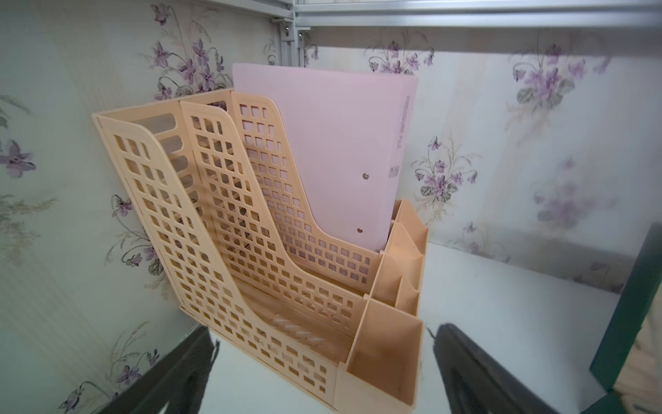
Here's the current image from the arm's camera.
To center on the pink folder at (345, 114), the arm must translate right.
Along where the gripper points, the separation between its tips and the pink folder is 22 centimetres.
